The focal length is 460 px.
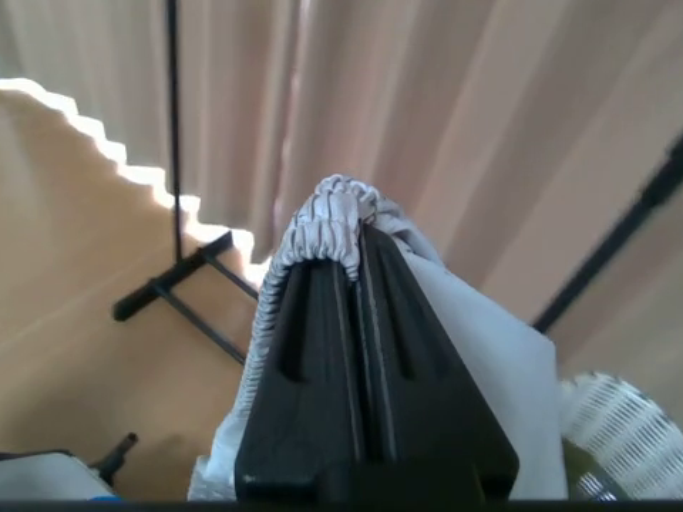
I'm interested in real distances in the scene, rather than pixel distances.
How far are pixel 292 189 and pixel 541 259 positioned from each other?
1.726 feet

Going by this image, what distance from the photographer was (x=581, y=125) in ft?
2.191

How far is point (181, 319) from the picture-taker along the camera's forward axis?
3.402 feet

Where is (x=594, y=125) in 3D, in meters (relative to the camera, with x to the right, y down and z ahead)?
(0.349, -0.181, 0.660)

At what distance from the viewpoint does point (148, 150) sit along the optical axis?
4.052 ft

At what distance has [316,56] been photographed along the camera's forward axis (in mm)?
797

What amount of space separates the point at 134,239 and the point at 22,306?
0.294 metres

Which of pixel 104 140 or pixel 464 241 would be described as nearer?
pixel 464 241

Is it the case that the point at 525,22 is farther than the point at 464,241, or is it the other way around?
the point at 464,241

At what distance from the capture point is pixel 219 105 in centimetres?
97.6

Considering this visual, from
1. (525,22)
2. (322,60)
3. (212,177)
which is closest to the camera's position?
(525,22)

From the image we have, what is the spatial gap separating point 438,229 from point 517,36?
373mm

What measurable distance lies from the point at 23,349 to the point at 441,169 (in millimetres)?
917

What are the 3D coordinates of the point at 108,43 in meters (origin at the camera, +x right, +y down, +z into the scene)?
(-0.539, -0.493, 1.029)

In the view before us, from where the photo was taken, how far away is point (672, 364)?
32.73 inches

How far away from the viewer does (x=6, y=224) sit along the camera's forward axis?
1.104m

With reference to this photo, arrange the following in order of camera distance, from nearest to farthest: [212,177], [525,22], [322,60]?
1. [525,22]
2. [322,60]
3. [212,177]

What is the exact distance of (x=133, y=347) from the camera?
3.180 ft

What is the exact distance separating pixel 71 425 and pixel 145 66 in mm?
789

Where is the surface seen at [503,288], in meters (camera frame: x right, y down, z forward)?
(0.312, 0.063, 0.917)

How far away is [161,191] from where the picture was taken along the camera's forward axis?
1269mm

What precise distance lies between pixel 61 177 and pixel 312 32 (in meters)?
0.877

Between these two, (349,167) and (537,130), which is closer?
(537,130)
